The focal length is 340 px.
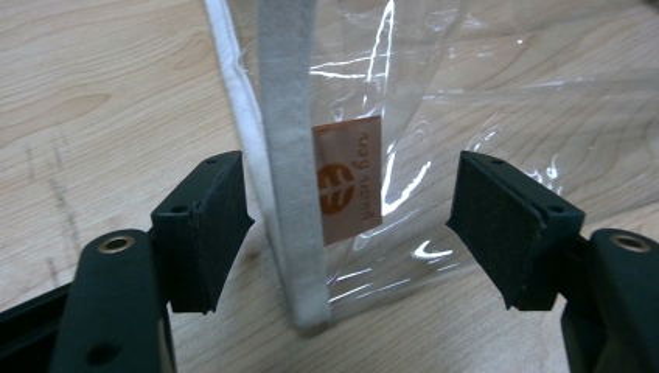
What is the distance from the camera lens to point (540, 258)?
71 mm

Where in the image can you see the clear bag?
[403, 117]

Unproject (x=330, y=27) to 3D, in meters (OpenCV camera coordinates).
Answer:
(0.000, -0.082, 0.172)

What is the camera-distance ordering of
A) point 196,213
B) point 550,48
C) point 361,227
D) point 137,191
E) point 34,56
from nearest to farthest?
point 196,213, point 361,227, point 137,191, point 34,56, point 550,48

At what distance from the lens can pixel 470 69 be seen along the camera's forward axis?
164mm

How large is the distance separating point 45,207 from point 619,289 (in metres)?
0.159

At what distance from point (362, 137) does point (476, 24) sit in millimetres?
143

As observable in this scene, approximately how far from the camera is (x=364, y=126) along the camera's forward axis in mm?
83

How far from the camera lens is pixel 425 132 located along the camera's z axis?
0.466ft

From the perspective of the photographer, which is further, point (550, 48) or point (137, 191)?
point (550, 48)

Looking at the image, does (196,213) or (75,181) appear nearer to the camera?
(196,213)

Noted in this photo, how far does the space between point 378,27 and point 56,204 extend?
161 mm

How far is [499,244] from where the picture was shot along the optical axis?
0.082 metres

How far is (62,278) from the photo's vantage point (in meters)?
0.106

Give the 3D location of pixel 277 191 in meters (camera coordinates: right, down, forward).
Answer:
(-0.012, 0.001, 0.079)

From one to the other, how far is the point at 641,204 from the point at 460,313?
0.299 feet

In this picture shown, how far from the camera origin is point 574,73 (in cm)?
16.7

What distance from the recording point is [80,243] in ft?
0.365
